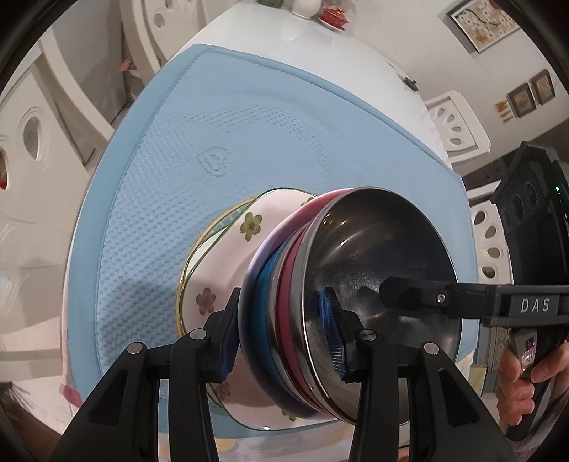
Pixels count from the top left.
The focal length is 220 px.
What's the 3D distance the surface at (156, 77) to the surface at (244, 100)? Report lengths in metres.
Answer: about 0.116 m
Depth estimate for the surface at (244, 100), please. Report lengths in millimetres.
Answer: about 206 mm
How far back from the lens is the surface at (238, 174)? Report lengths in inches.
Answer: about 7.1 in
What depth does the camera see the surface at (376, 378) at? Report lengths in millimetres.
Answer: about 53 mm
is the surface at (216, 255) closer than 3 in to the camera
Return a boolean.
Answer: false
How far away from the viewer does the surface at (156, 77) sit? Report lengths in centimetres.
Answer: about 17.0 cm
